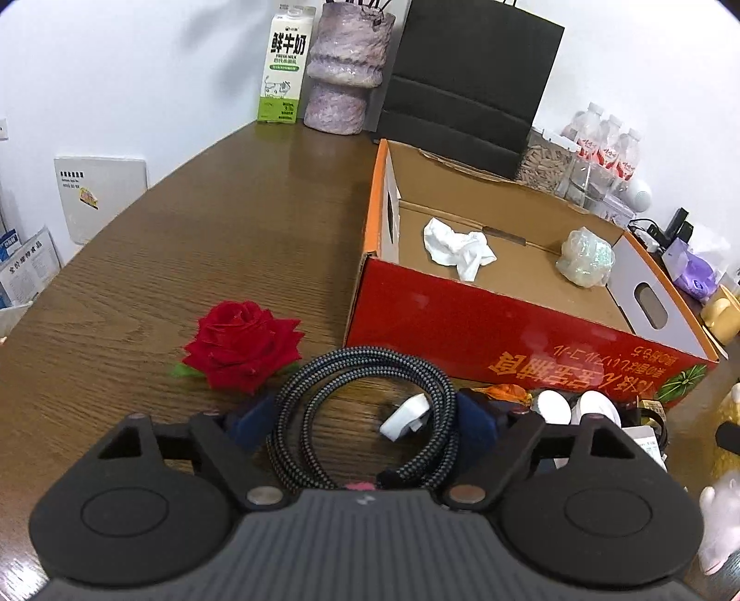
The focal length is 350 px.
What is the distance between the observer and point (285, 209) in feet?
1.025

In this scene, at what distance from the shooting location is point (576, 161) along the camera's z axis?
51.8cm

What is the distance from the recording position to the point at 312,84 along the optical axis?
50.3 cm

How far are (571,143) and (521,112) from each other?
0.113 m

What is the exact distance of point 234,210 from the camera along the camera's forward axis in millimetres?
295

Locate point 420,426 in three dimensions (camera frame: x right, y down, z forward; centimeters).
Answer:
(2.6, 5.6, 15.9)

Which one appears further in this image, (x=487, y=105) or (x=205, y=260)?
(x=487, y=105)

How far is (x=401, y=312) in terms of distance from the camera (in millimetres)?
166

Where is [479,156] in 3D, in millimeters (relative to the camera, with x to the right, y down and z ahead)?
(193, -263, 531)

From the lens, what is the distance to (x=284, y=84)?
0.495 meters

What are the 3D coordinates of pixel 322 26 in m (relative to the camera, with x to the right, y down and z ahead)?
(-0.072, -0.458, 0.415)

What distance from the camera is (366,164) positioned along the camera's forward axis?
449mm

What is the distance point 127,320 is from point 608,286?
0.483 m

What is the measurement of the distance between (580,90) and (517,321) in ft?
2.182

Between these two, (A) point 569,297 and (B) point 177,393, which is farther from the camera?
(A) point 569,297

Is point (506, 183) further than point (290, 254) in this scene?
Yes

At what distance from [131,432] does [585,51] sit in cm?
82.5

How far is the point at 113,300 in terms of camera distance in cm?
18.8

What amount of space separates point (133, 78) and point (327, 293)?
2.668ft

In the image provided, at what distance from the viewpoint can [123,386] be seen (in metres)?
0.150

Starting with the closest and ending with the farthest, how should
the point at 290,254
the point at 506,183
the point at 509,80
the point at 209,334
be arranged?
the point at 209,334, the point at 290,254, the point at 506,183, the point at 509,80

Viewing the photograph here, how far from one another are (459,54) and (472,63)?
0.087 ft

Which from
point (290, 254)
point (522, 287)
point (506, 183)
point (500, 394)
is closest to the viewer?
point (500, 394)
